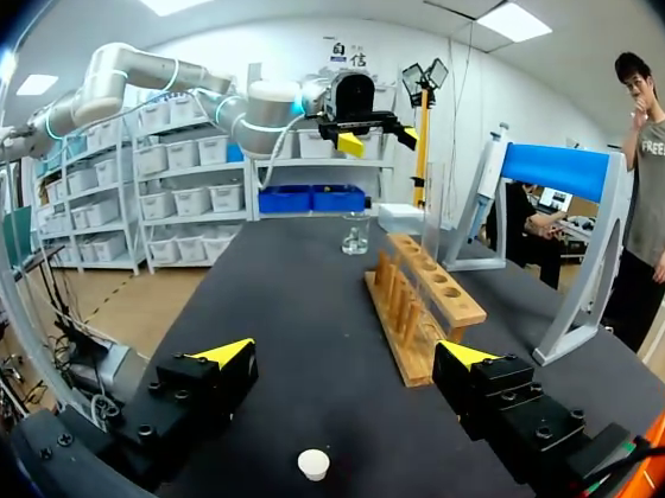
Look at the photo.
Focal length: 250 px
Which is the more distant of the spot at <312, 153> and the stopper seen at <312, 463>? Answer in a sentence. Out of the spot at <312, 153> and the stopper seen at <312, 463>, the one further from the camera is the spot at <312, 153>.
